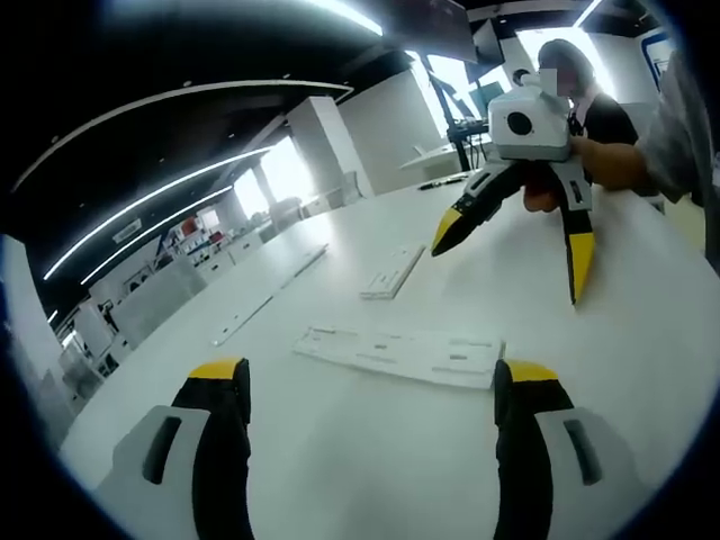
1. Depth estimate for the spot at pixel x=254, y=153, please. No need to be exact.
4.52 meters.
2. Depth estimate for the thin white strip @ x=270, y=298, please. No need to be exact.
0.37 meters.
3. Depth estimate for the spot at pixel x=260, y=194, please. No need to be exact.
5.24 meters.
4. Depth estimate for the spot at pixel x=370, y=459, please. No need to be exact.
0.09 meters.
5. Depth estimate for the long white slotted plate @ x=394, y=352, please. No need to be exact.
0.16 meters.
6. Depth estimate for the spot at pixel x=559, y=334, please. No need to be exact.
0.11 meters.
